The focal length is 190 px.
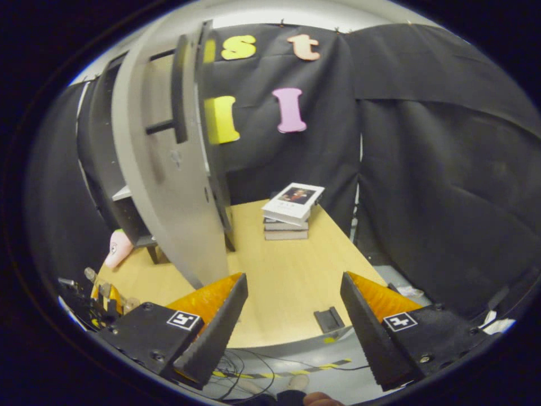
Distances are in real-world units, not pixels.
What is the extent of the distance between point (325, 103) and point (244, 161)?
567 millimetres

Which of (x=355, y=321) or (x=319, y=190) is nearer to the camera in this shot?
(x=355, y=321)

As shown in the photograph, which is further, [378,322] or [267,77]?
[267,77]

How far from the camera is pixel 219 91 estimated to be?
73.0 centimetres

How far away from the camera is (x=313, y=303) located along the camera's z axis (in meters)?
0.39

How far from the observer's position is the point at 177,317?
0.07 meters

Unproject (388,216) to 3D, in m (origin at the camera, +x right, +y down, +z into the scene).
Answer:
(0.678, 0.088, 0.878)

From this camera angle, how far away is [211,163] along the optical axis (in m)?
0.42

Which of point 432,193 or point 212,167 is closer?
point 212,167

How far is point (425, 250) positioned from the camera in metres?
0.69

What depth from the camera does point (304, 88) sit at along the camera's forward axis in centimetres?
75.7

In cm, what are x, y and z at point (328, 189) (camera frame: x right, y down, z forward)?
(33.6, -9.0, 101.4)

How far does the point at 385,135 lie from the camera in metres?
0.71

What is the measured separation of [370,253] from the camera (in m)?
1.19

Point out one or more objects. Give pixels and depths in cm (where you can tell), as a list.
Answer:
- small black block (328, 320): 32.5 cm
- cabinet door (168, 186)

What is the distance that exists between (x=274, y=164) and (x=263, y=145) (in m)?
0.13

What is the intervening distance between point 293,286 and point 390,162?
0.80 metres

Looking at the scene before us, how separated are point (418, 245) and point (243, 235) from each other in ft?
3.05
